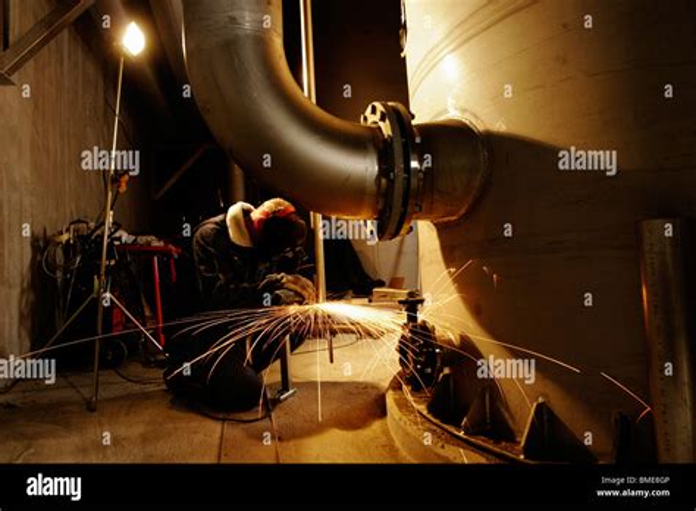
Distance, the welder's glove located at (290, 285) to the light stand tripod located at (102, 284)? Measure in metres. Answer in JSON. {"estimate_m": 0.88}
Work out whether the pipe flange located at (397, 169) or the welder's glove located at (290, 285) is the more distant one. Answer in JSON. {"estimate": "welder's glove"}
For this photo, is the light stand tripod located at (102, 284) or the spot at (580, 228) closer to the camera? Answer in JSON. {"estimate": "spot at (580, 228)"}
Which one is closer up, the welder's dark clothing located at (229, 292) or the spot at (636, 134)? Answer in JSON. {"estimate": "spot at (636, 134)"}
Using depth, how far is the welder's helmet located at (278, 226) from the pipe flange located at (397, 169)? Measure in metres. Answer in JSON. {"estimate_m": 0.91}
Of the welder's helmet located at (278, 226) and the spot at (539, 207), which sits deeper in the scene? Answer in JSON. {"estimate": "welder's helmet located at (278, 226)"}
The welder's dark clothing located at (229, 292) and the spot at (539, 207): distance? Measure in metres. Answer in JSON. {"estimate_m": 1.50}
